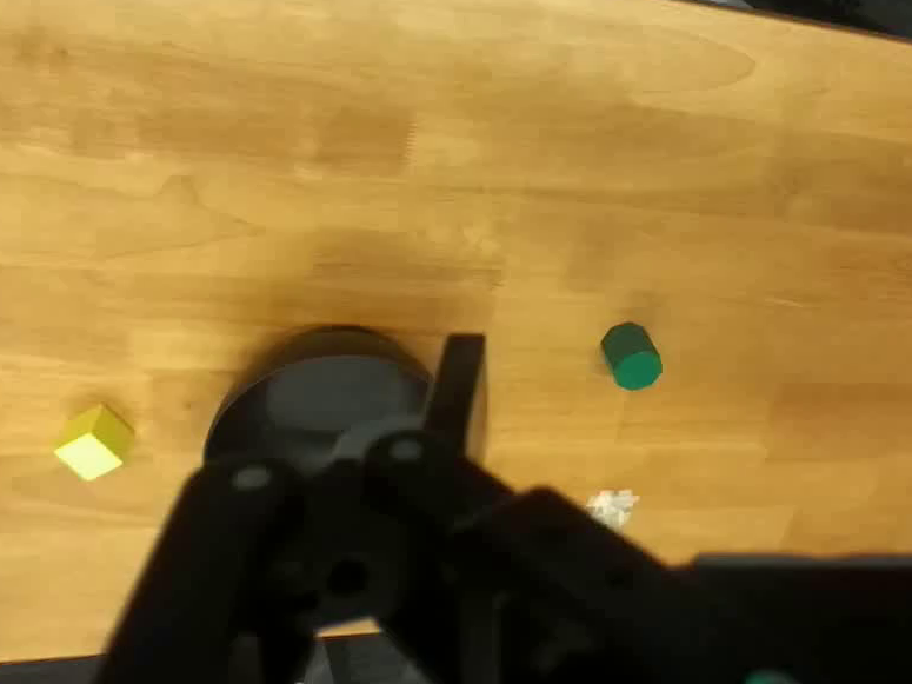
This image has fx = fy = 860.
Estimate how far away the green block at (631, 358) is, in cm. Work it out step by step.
Actual size ≈ 5.4 cm
Opposite edges: (614, 326), (648, 388)
Apparent size = √((648 − 614)² + (388 − 326)²) = 71 px
Depth = focal length × actual size / apparent size = 860 × 5.4 / 71 = 65.4 cm
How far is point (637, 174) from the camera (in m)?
0.608
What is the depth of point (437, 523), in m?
0.099
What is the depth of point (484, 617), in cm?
9.6
